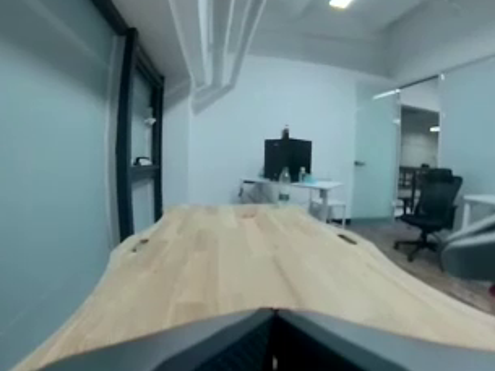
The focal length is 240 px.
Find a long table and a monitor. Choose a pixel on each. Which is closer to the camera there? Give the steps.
Long table: pixel (250, 255), depth ~ 66.6 cm
Monitor: pixel (288, 161), depth ~ 257.6 cm
Compare the depths: 66.6 < 257.6
Answer: long table
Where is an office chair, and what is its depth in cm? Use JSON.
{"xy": [432, 209], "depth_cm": 266.0}
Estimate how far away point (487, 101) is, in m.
2.197
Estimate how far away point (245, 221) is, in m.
1.051
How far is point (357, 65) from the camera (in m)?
3.609
